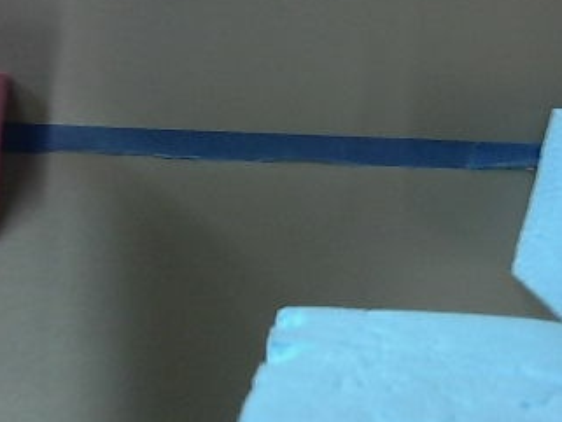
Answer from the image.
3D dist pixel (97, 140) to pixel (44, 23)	4.2 centimetres.
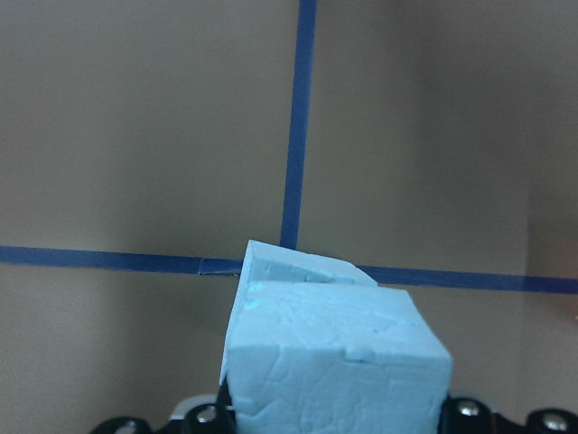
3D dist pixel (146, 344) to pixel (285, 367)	15.7 centimetres.
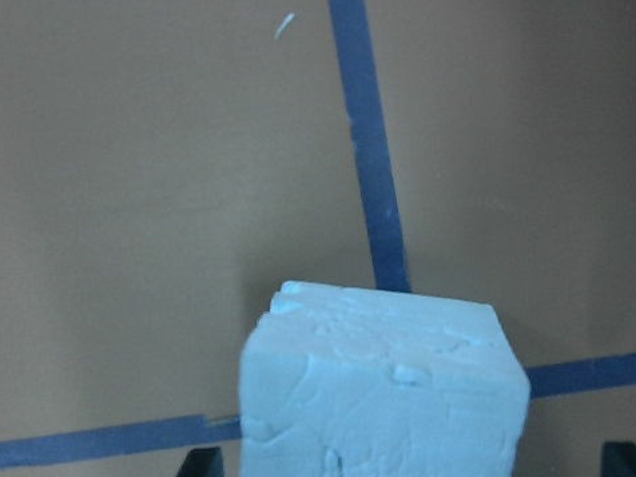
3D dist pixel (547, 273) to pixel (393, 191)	5.0 centimetres.
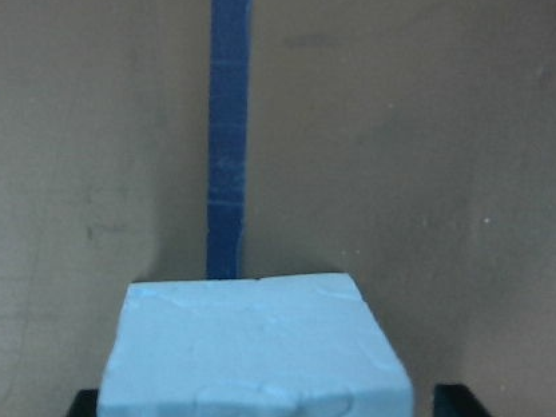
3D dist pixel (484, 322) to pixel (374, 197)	5.0 centimetres.
